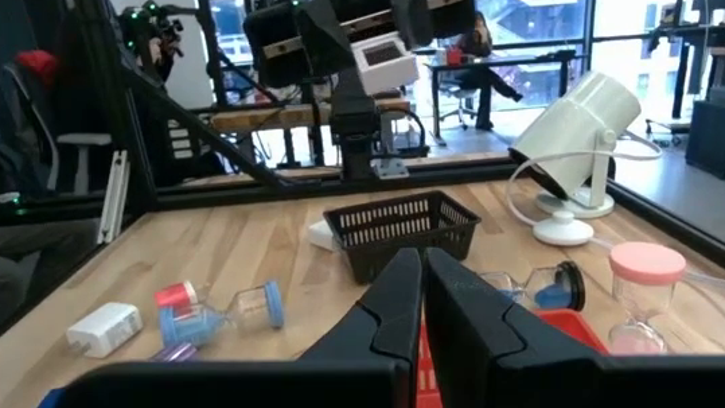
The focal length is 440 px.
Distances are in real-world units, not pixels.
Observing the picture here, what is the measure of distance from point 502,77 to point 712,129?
1602 millimetres

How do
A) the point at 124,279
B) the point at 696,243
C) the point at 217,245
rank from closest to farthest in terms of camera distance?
the point at 696,243
the point at 124,279
the point at 217,245

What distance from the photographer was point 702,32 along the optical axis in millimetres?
3126

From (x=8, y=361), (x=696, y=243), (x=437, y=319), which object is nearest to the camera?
(x=437, y=319)

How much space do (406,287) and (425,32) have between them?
315mm

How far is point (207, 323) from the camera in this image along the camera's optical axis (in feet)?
1.275

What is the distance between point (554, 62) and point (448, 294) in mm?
4271

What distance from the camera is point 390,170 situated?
766mm

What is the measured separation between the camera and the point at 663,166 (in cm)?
314.1

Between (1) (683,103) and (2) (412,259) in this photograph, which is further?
(1) (683,103)

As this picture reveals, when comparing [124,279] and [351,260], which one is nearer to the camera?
[351,260]

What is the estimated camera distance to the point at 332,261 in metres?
0.526

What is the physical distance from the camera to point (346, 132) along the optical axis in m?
0.701

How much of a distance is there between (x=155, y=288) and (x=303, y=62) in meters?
0.311

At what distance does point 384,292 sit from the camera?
0.079 m

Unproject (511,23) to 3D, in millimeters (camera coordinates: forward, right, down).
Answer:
(3965, 1393, -1679)

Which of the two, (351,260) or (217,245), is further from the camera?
(217,245)

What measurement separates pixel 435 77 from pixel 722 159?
2.106 metres

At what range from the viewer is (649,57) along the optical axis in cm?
374.4

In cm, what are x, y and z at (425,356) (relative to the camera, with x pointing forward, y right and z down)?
(30.7, 4.5, 10.7)

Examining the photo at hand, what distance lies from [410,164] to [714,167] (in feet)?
10.085

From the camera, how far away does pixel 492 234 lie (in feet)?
1.799

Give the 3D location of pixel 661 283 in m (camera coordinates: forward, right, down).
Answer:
(0.261, 0.186, 0.049)
